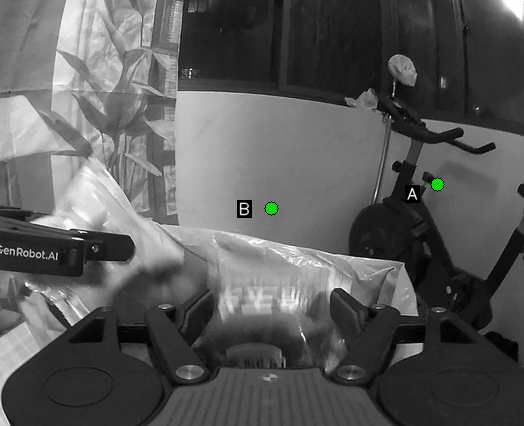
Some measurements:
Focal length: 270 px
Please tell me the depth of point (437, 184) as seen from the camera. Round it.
About 1.2 metres
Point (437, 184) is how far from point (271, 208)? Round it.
About 0.8 metres
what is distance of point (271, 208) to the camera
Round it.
About 1.3 metres
